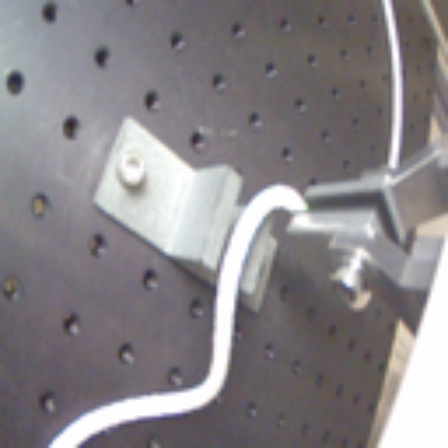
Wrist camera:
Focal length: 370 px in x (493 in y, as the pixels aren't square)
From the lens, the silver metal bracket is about 147 mm away.
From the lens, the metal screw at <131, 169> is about 136 mm away.
